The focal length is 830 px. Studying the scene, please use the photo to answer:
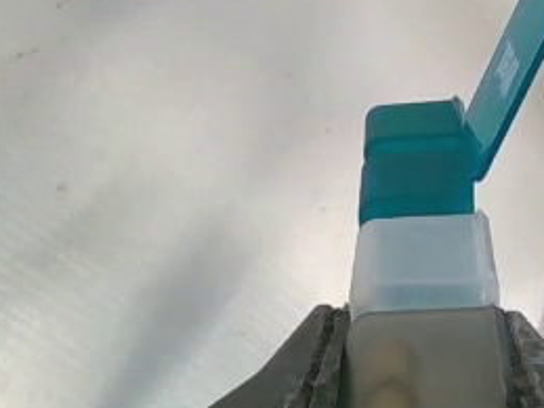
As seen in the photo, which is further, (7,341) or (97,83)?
(97,83)

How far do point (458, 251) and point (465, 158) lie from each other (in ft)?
0.087

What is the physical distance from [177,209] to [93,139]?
1.18 inches

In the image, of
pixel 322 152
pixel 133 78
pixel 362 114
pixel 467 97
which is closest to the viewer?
pixel 133 78

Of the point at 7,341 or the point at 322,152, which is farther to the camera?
the point at 322,152

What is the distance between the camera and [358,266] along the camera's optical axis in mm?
137

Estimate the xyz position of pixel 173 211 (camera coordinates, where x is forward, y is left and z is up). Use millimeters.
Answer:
(249, 28, -2)

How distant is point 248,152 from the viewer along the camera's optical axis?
0.898ft

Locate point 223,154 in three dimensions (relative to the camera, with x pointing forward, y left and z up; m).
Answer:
(0.268, 0.014, 0.015)

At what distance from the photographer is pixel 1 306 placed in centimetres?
21.1

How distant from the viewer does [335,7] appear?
0.329 metres

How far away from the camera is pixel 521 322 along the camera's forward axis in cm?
12.9

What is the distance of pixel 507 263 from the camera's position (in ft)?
1.061

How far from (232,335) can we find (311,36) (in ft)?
0.418

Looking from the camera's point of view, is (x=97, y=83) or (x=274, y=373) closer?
(x=274, y=373)

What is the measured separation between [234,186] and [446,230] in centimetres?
13.3

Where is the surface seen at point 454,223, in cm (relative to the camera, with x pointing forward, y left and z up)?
(14.0, -3.2, -0.3)

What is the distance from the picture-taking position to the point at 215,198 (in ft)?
0.848

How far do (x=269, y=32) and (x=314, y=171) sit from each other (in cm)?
5.5

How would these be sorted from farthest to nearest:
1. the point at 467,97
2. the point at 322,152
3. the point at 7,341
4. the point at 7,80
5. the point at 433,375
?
1. the point at 467,97
2. the point at 322,152
3. the point at 7,80
4. the point at 7,341
5. the point at 433,375

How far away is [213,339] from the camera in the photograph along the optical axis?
9.34 inches

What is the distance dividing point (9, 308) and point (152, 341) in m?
0.037

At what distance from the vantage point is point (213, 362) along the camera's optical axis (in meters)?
0.234
